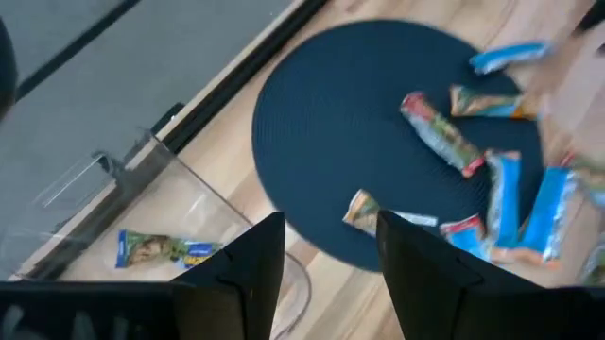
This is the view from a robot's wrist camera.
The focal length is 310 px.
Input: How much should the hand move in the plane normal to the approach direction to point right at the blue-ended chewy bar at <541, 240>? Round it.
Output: 10 inches right and 5 inches down
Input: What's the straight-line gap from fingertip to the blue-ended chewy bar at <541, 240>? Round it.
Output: around 14 inches
